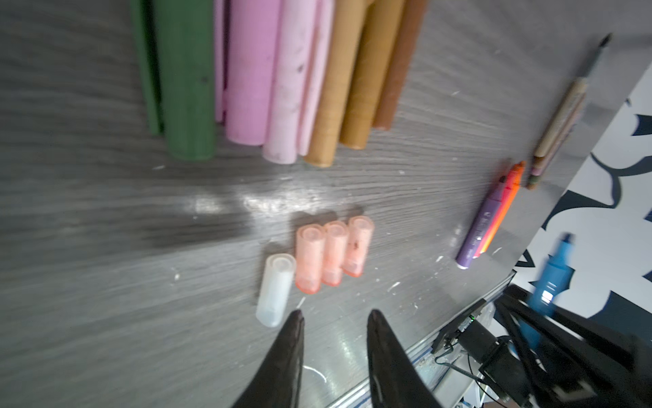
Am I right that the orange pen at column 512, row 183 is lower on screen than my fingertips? no
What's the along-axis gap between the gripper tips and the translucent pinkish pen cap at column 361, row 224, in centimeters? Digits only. 5.4
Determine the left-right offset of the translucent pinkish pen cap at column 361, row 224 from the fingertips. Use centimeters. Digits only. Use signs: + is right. 1.8
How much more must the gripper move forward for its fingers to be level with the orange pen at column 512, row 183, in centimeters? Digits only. 16.7
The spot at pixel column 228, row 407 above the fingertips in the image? no
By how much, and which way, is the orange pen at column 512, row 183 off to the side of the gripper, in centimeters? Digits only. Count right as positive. 19.9
